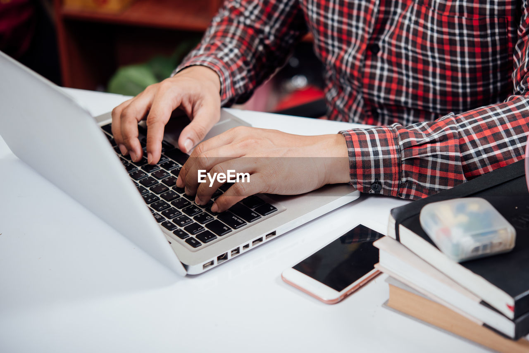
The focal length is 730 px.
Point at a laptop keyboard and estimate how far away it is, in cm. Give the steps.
Location: (183, 205)
Opposite edges: (102, 128), (242, 228)
Apparent span = √((242 - 102)² + (228 - 128)²) = 172 px
Physical span ≈ 18.6 cm
Depth = focal length × physical span / apparent span = 730 × 18.6 / 172 = 78.9 cm
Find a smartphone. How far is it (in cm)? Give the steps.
Location: (337, 266)
Opposite edges: (296, 288), (382, 236)
Apparent span = √((382 - 296)² + (288 - 236)²) = 100 px
Physical span ≈ 9.9 cm
Depth = focal length × physical span / apparent span = 730 × 9.9 / 100 = 72.3 cm
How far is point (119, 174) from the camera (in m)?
0.646
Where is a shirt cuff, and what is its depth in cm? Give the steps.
Location: (374, 160)
Opposite edges: (364, 128), (385, 194)
Apparent span = √((385 - 364)² + (194 - 128)²) = 69 px
Physical span ≈ 7.9 cm
Depth = focal length × physical span / apparent span = 730 × 7.9 / 69 = 83.6 cm
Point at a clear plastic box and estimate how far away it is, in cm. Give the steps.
Location: (468, 228)
Opposite edges: (419, 217), (515, 239)
Apparent span = √((515 - 419)² + (239 - 217)²) = 98 px
Physical span ≈ 8.4 cm
Depth = focal length × physical span / apparent span = 730 × 8.4 / 98 = 62.6 cm
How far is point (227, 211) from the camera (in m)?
0.784
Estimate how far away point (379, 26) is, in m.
1.057
